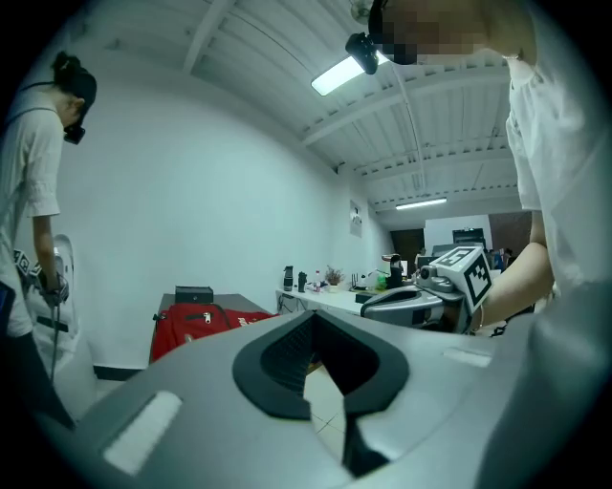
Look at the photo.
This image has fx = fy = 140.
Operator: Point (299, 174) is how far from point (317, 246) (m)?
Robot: 1.0
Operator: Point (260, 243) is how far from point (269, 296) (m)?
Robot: 0.5
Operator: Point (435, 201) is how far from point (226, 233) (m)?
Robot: 3.8
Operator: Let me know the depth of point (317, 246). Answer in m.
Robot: 2.0
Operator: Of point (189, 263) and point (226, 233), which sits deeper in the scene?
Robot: point (226, 233)
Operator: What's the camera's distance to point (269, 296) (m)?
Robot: 1.4
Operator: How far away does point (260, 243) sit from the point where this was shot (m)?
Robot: 1.4
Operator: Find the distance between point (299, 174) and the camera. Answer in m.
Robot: 1.8
